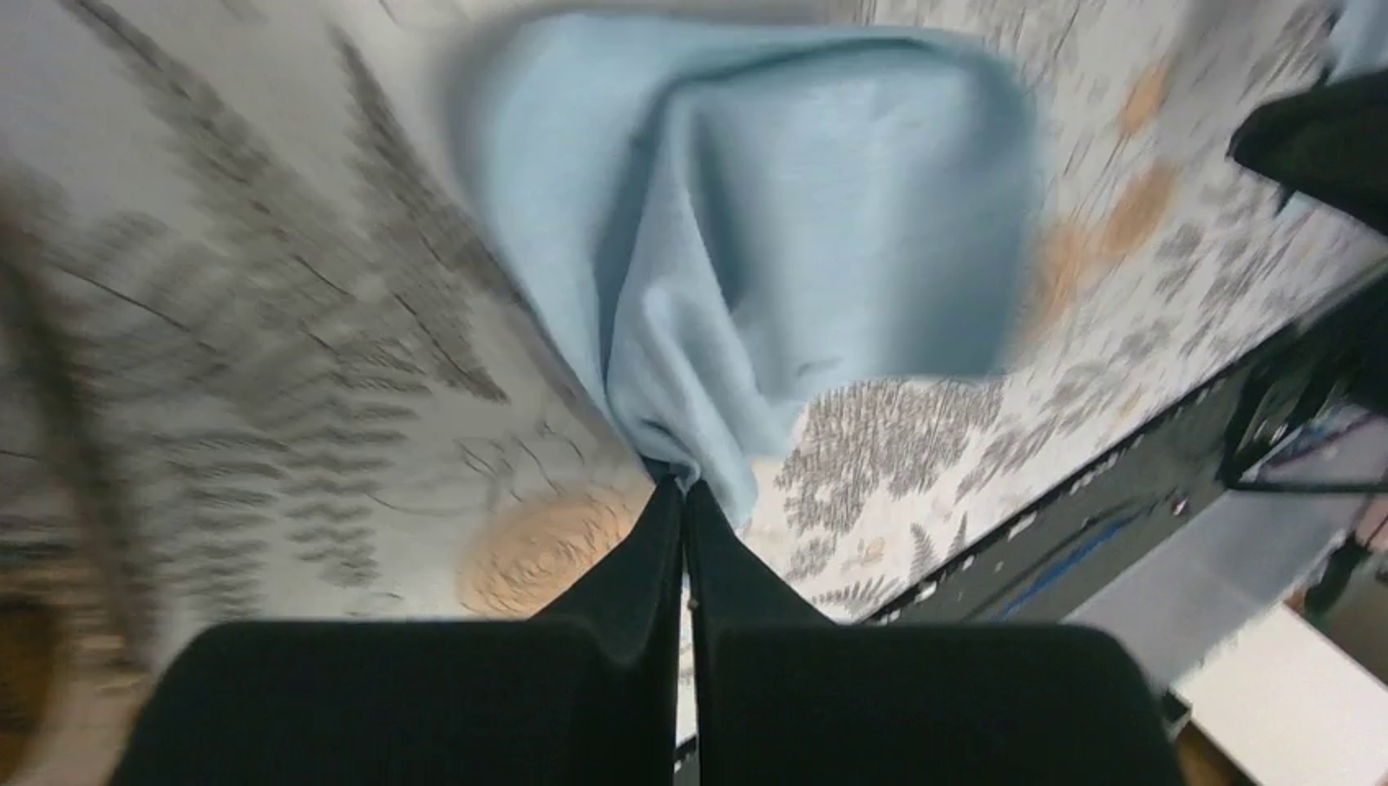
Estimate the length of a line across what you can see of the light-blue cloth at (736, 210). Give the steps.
True size ≈ 10.1 cm
Edges: (543, 328), (993, 55)
Apparent size = √((993 − 543)² + (328 − 55)²) = 526 px
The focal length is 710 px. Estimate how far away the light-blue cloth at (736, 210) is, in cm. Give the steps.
Distance from the camera = focal length × true size / apparent size = 710 × 10.1 / 526 = 13.6 cm
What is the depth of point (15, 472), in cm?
9.4
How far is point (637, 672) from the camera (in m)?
0.04
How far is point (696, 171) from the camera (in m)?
0.12
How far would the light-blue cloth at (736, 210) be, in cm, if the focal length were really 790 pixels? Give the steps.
Distance from the camera = focal length × true size / apparent size = 790 × 10.1 / 526 = 15.2 cm
